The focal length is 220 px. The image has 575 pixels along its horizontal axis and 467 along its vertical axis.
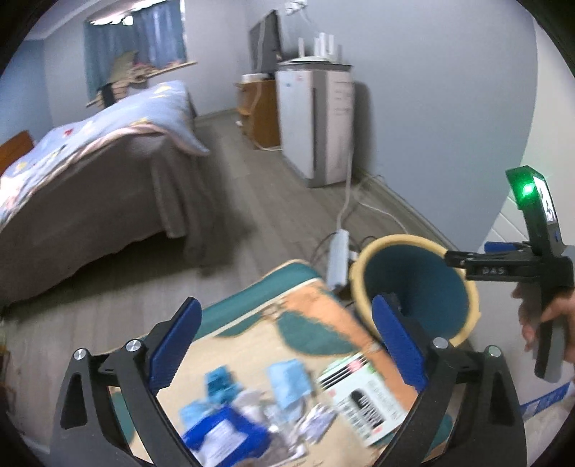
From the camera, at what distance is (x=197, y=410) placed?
206mm

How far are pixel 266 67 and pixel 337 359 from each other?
4.991 feet

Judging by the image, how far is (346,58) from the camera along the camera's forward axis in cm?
79.1

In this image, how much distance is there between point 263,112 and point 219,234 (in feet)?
3.116

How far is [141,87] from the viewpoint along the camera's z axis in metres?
1.885

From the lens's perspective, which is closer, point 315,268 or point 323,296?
point 323,296

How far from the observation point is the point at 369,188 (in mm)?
1025

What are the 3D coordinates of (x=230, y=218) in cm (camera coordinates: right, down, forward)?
(-24.9, -7.9, 92.8)

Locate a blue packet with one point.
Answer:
[223,435]

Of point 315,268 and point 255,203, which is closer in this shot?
point 315,268

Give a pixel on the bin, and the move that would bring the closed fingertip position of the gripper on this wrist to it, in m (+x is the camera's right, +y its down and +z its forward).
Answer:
(413, 244), offset (0.269, -0.019, 0.291)

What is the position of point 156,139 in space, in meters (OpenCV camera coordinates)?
(-0.381, -0.281, 0.512)

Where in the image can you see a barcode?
[363,392]

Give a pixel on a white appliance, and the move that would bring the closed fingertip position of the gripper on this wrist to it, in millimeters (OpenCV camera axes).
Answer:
[316, 122], offset (121, -523, 719)

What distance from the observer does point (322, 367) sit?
279mm

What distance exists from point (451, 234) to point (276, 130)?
127.4 centimetres

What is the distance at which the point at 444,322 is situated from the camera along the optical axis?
36.9 cm

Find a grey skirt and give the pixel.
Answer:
(90,201)

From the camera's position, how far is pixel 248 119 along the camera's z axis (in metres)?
1.406

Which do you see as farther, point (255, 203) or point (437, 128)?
point (255, 203)

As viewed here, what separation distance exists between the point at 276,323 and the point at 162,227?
0.523 metres

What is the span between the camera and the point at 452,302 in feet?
1.181
